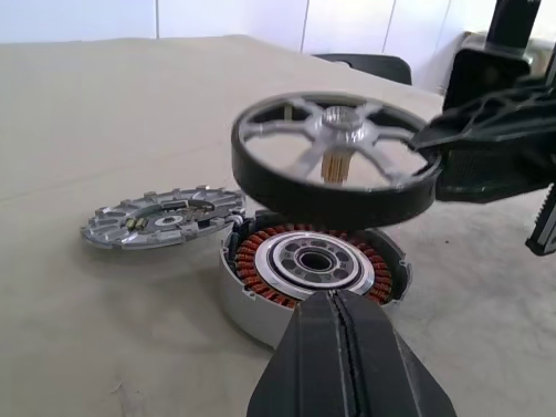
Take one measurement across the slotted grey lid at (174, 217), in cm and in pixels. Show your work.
Real size ~ 7.9 cm
Endpoints: (80, 230), (245, 208)
Apparent size = sqrt((245 - 80)**2 + (230 - 208)**2) = 166 px
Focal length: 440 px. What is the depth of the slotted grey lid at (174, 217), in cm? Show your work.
Depth = focal length * real size / apparent size = 440 * 7.9 / 166 = 20.9 cm
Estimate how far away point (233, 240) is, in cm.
19.7
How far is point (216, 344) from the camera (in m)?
0.178
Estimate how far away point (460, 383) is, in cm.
17.6
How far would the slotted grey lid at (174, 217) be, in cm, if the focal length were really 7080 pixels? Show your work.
Depth = focal length * real size / apparent size = 7080 * 7.9 / 166 = 336.9 cm
